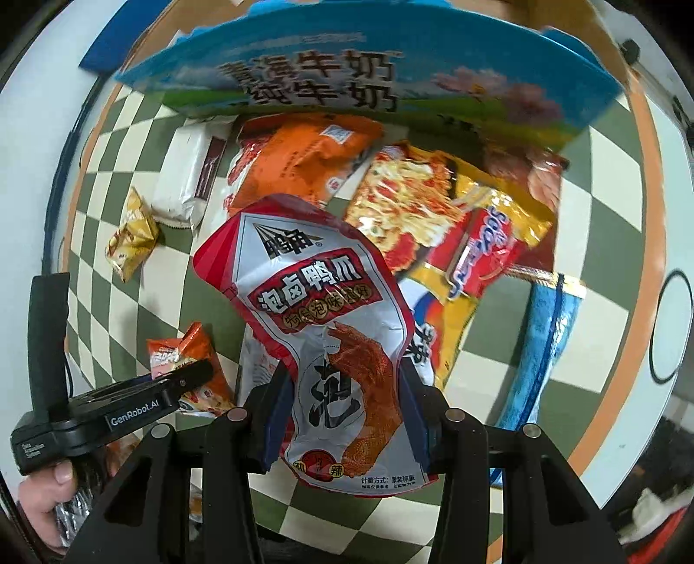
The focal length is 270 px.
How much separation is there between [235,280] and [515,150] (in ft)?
0.581

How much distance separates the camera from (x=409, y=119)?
14.0 centimetres

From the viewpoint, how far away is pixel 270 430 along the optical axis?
0.071 metres

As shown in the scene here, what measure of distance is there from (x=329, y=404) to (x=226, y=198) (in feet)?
0.537

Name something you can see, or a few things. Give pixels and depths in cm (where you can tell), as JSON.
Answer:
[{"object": "white packet", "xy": [187, 178], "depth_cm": 18.3}, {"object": "small yellow bag", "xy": [130, 234]}, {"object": "orange packet", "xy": [304, 161]}, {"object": "orange bag", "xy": [217, 387], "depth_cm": 18.3}, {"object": "blue milk carton box", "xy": [347, 78]}, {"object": "blue packet", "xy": [542, 347], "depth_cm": 13.1}]

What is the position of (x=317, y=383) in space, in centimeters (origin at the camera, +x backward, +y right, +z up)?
(-10.1, -1.1, -3.5)

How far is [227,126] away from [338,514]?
0.346 m

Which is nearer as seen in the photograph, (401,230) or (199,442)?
(199,442)

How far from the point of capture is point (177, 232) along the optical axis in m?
0.195

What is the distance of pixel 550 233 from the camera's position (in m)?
0.128

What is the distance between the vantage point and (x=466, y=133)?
133mm

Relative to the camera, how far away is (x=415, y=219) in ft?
0.475

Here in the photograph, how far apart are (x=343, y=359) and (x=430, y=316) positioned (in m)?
0.065

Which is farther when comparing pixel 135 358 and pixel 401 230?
pixel 135 358

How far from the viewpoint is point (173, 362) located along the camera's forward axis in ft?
0.554

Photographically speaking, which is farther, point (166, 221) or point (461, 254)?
point (166, 221)

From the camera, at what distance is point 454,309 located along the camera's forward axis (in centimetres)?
14.4

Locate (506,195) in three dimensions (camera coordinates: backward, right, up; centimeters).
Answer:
(-13.2, 9.8, 6.0)
